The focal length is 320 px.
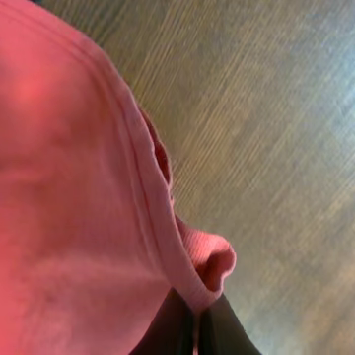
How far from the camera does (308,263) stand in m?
0.239

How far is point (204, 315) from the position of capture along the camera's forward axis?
0.233ft

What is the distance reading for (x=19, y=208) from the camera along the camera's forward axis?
0.745 ft

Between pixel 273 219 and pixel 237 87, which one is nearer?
pixel 237 87

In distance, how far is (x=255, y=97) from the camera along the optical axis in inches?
8.29

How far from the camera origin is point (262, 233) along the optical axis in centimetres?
23.7

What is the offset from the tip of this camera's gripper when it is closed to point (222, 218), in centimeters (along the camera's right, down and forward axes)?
(2.9, -0.4, 14.4)

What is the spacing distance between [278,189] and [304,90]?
0.070 meters

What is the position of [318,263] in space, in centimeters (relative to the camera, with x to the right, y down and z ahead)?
(10.7, 6.6, 23.8)

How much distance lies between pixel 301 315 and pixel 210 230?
104 mm

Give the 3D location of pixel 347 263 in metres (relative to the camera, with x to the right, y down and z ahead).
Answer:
(0.129, 0.065, 0.235)

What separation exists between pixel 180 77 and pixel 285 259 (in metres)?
0.155

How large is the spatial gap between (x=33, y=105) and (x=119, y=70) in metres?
0.060

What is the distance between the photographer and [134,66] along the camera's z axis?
0.709 ft

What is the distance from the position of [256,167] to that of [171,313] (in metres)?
0.168

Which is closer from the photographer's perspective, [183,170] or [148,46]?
[148,46]

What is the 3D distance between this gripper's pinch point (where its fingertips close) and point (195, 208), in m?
0.146

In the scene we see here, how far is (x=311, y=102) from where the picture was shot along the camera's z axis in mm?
206

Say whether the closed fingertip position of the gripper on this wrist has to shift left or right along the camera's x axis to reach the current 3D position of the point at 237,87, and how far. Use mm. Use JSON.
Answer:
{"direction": "right", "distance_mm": 35}

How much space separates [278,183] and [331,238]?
2.31 inches

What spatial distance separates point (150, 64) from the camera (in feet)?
0.704

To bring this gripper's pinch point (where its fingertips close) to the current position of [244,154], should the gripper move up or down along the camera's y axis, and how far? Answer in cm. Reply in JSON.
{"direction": "up", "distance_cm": 5.1}

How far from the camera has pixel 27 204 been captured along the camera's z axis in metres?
0.226

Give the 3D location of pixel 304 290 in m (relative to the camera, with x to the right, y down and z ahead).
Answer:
(0.100, 0.089, 0.246)

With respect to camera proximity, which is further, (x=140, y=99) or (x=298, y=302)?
(x=298, y=302)
